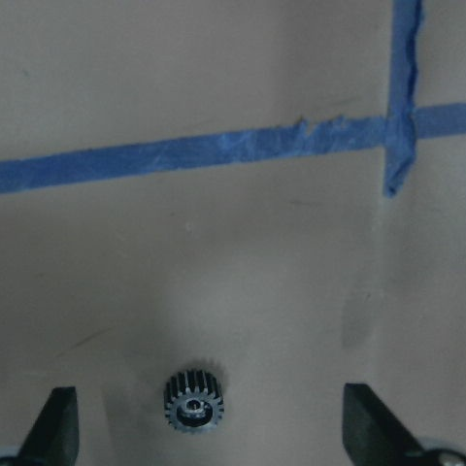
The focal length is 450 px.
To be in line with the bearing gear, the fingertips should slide five millimetres left.
